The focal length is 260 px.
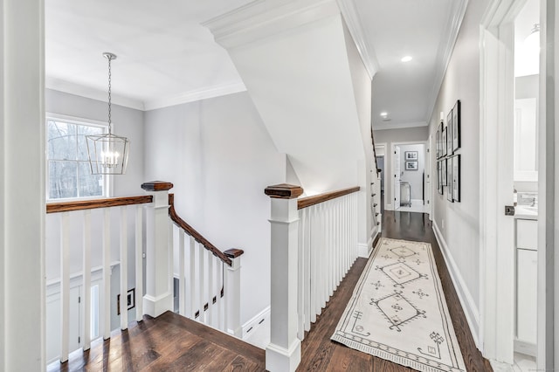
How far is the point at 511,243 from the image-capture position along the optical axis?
1.45m

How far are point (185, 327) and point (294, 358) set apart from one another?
2.61ft

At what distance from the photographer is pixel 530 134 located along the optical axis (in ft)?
7.62

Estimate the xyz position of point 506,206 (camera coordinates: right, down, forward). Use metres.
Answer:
(1.27, 0.11, 1.45)

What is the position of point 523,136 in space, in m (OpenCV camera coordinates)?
(2.21, -0.45, 2.35)

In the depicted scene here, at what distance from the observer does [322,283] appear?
1.99 metres

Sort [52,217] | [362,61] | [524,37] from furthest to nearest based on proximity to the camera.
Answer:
[52,217] > [362,61] > [524,37]

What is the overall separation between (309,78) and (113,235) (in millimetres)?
4146

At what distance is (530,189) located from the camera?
92.0 inches

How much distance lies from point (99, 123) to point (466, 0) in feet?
17.1

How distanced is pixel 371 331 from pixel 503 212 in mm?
1081

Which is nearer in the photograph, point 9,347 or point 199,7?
point 9,347

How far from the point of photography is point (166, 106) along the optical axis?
16.0 feet

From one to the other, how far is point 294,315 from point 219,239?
10.3ft

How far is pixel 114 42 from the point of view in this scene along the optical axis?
2.85m

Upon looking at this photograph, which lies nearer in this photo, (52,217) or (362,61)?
(362,61)

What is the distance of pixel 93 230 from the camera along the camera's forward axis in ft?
14.0

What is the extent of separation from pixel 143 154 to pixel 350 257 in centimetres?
440

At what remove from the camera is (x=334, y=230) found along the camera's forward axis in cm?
226

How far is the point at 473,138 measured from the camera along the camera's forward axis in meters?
1.79

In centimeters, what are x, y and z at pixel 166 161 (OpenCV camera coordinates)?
(-215, -47, 492)

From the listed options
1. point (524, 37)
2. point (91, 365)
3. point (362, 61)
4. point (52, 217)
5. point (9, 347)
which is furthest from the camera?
point (52, 217)

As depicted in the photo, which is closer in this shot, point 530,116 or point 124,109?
point 530,116
